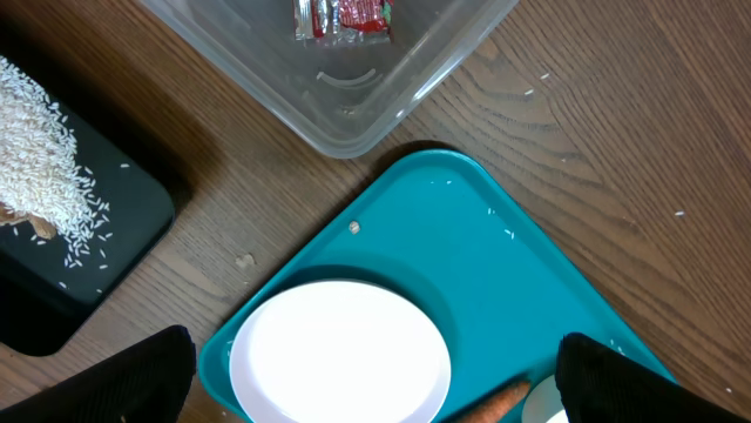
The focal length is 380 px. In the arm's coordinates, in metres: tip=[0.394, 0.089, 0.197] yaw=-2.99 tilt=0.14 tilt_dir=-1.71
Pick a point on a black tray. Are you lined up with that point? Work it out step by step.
Black tray: at (45, 309)
Going straight down, the gripper lands at: (364, 173)
Gap right in the image ≈ -0.267 m
Gap up in the image ≈ -0.115 m
Image right, in the arm's axes = (cos(yaw), sin(yaw)) = (cos(-2.99), sin(-2.99)) = (-0.989, -0.151)
Image up, in the arm's axes = (-sin(yaw), cos(yaw)) = (0.151, -0.989)
Move = gap right * image right + gap up * image up = -0.267 * (-0.989, -0.151) + (-0.115) * (0.151, -0.989) = (0.247, 0.154) m
Target = tip + move = (0.394, 0.089) + (0.247, 0.154) = (0.641, 0.243) m
Distance to move = sqrt(0.247^2 + 0.154^2) = 0.291 m
Lined up (within 0.02 m)? 0.291 >= 0.02, so no
